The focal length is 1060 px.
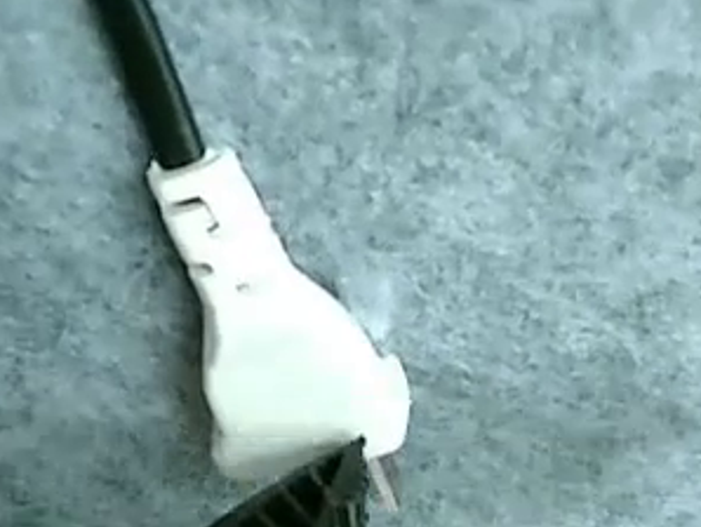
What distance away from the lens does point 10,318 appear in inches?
5.10

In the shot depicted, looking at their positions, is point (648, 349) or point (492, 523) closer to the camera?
point (648, 349)

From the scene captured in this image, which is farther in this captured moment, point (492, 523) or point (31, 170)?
point (492, 523)

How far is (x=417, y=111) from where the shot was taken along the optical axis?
0.360ft

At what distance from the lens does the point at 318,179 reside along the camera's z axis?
11.5 cm

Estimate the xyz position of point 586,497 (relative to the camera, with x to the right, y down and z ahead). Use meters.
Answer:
(0.033, 0.033, 0.147)

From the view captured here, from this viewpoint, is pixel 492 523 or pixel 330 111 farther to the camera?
pixel 492 523

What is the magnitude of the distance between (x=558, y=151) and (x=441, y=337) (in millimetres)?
29

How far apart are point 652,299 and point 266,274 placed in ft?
0.15

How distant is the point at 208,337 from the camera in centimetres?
12.6

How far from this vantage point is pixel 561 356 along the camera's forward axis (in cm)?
13.0

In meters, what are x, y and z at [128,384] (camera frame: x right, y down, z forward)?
(-0.028, 0.015, 0.136)

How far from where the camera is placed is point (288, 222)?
119mm

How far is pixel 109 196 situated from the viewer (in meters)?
0.12

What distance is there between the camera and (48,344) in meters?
0.13

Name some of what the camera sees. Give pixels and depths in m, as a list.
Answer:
- white two-prong plug (271, 347): 0.126 m

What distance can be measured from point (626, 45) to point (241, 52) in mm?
38

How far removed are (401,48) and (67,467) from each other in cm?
7.7
